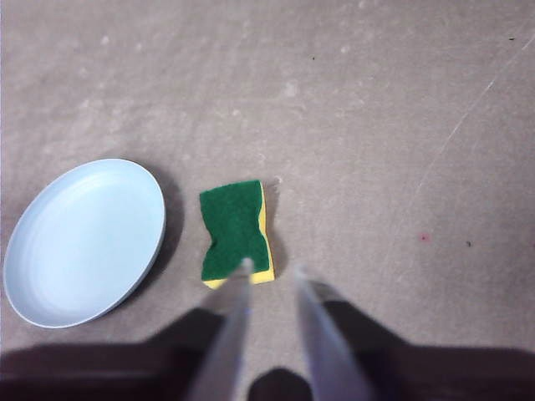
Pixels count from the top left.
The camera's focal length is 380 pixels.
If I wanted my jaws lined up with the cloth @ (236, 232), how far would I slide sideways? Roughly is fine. Left 0.04 m.
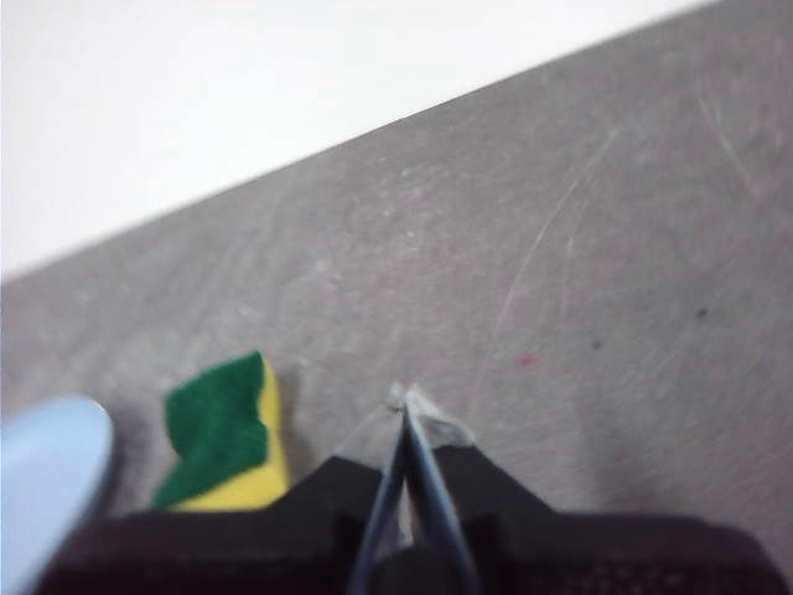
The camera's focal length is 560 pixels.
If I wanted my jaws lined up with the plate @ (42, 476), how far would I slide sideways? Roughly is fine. Left 0.25 m.
